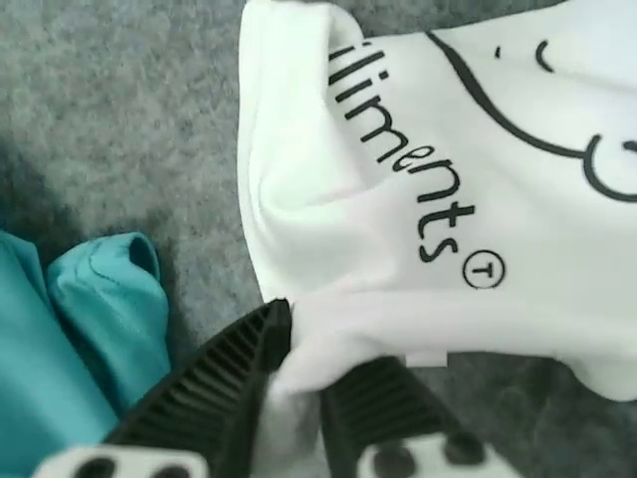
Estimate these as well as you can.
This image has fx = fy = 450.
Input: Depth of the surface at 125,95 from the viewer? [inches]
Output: 6.7
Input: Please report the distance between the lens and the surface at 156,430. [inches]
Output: 3.3
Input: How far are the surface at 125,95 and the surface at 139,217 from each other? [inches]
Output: 1.8
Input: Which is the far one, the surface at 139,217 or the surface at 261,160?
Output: surface at 139,217
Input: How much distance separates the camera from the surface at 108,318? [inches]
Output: 5.6
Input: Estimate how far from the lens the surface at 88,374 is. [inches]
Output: 5.2
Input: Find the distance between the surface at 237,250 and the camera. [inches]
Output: 6.4
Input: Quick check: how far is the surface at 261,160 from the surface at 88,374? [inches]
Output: 3.2
